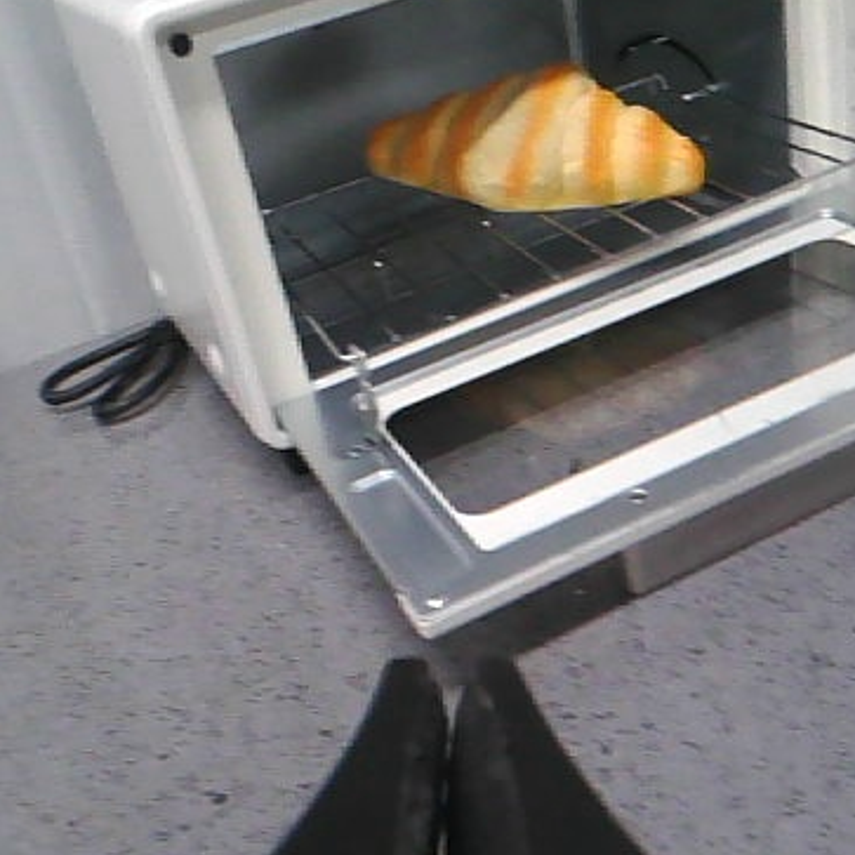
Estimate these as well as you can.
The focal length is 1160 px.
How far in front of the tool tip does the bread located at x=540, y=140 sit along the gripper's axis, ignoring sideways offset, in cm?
about 39.0 centimetres
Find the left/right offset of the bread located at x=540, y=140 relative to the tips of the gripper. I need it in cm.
right 4.2 centimetres
